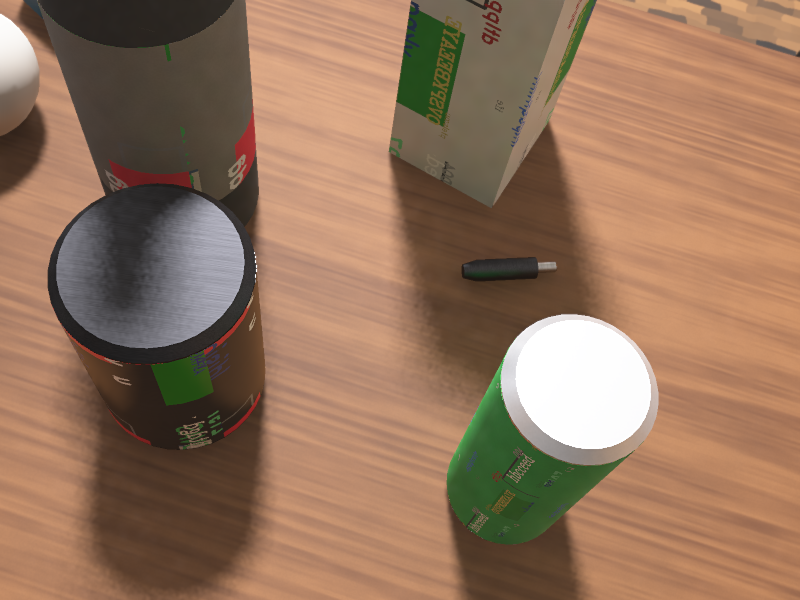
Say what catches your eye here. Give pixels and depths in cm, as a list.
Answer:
- can (551, 427): 29.2 cm

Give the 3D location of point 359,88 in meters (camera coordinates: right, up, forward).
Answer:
(-0.023, 0.118, 0.512)

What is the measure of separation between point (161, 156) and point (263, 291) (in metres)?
0.10

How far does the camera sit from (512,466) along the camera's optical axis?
318 mm

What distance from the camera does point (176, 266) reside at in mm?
330

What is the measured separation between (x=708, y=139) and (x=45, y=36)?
37.5 cm

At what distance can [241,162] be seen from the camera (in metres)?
0.42

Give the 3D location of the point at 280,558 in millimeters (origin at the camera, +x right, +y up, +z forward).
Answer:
(-52, -112, 396)

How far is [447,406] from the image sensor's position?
43.4 centimetres

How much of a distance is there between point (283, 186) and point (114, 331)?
18.0 centimetres

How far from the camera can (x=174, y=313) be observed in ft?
1.06

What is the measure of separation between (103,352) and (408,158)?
0.732 ft

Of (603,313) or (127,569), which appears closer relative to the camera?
(127,569)

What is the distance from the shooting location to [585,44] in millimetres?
543

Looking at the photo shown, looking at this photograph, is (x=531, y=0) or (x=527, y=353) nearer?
(x=527, y=353)

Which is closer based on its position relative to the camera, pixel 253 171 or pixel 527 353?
pixel 527 353

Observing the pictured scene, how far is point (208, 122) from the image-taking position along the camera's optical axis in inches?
14.68

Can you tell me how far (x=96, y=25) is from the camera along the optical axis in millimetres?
313
